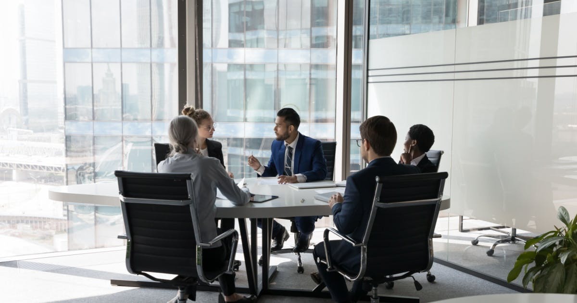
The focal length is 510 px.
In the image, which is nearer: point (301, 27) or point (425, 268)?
point (425, 268)

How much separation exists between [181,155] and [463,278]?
2.77m

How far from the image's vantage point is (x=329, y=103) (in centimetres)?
576

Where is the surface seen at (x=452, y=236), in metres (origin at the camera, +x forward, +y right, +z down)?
(4.70, 1.51, 0.79)

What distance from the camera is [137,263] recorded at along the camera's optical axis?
2.74m

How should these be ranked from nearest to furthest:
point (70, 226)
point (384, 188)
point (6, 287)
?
point (384, 188), point (6, 287), point (70, 226)

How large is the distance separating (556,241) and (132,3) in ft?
13.7

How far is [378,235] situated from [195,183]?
1.04 metres

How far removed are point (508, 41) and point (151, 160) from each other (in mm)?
3516

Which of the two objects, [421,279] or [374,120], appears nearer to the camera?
[374,120]

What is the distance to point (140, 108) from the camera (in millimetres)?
5141

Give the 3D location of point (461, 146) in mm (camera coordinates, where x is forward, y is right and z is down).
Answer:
(4598, 1564, -46)

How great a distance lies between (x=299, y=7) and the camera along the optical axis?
5.50m

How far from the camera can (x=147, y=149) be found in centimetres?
523

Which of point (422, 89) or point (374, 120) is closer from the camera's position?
point (374, 120)

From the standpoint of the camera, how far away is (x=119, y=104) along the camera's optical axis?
5062 millimetres

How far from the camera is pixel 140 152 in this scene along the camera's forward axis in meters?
5.21

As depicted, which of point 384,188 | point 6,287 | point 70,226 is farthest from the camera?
point 70,226

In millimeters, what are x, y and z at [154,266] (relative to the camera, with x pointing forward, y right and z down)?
(2717, -714, 614)

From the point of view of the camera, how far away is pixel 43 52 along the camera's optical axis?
471 cm

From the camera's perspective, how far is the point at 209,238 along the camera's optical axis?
285 centimetres

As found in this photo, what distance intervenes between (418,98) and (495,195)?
129 centimetres

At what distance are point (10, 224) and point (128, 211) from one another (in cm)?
266
